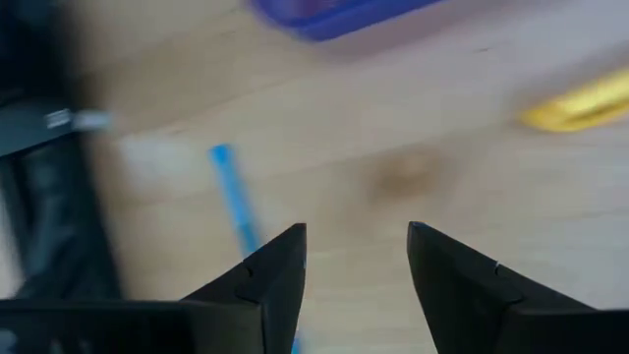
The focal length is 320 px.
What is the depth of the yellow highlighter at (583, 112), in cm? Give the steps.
True size ≈ 1.7 cm
Edge pixels: (574, 91), (589, 127)
Apparent size = sqrt((589 - 574)^2 + (127 - 91)^2) = 39 px
Depth = focal length * true size / apparent size = 320 * 1.7 / 39 = 13.9 cm
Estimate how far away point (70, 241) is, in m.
0.20
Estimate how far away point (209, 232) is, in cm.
19.8
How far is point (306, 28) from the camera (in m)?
0.16
